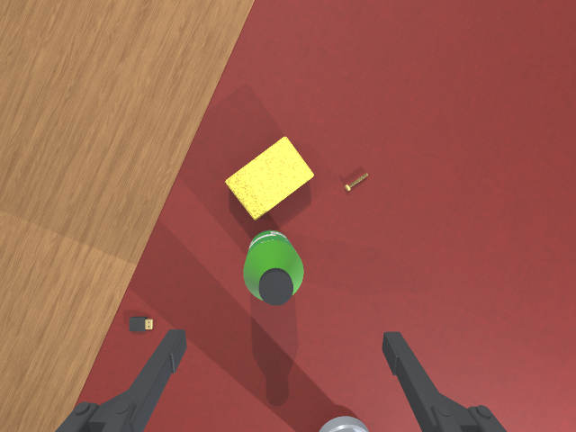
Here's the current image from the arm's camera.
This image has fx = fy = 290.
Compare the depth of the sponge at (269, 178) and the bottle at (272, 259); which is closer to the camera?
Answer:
bottle
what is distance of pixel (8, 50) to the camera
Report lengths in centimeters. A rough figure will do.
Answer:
106
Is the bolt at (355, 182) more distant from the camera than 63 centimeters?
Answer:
No
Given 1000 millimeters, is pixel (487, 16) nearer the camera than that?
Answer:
Yes
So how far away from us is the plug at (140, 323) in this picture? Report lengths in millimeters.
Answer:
409
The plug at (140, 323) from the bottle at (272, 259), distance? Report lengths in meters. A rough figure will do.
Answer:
0.26
